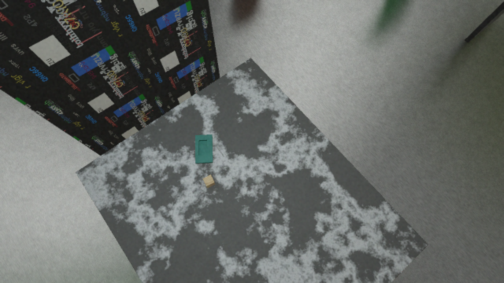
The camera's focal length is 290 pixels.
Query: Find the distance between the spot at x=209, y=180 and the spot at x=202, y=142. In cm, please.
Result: 15.4cm
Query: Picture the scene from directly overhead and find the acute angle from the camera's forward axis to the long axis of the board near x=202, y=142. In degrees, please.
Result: 6 deg
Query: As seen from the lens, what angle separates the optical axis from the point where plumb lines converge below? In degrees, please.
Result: 21 deg
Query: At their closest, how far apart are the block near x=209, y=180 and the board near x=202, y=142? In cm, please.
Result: 5.0cm
